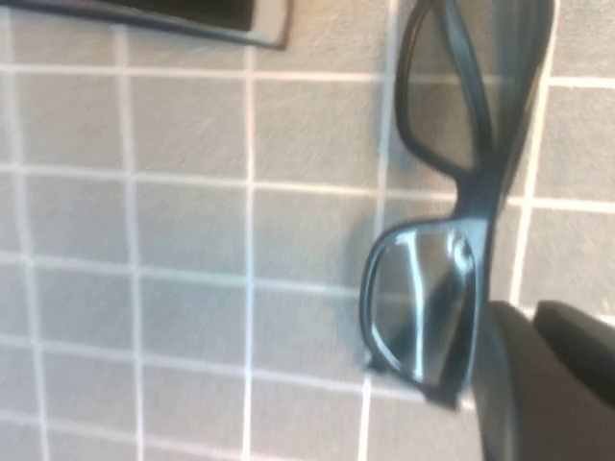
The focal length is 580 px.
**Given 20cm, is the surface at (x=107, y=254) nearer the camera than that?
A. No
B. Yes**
A

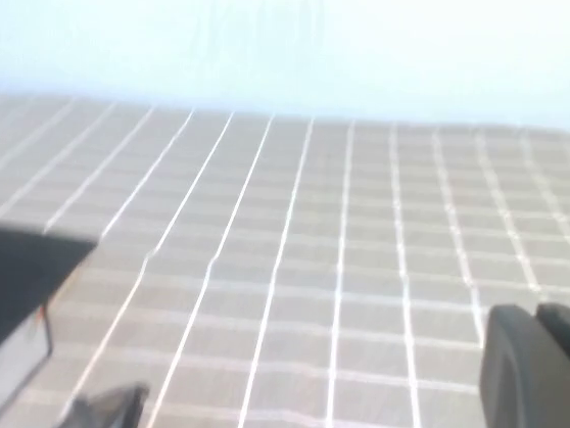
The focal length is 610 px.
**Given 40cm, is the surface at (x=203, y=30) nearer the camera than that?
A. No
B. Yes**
A

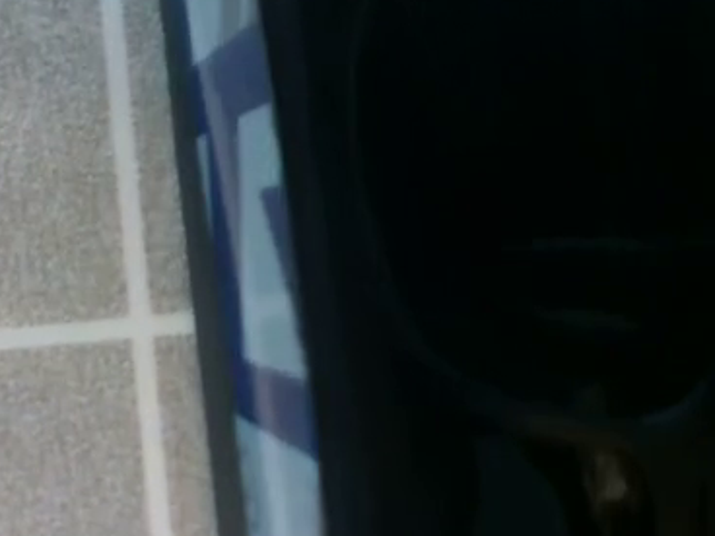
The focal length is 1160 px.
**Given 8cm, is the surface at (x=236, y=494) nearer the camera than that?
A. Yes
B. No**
B

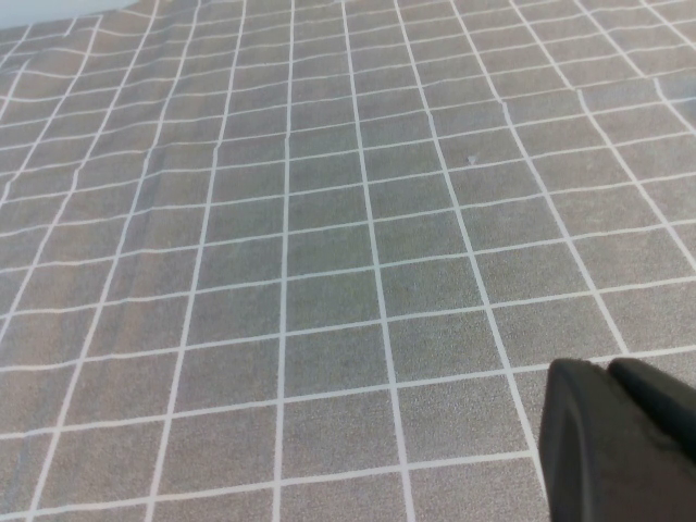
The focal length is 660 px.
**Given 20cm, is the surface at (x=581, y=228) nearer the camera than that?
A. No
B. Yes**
A

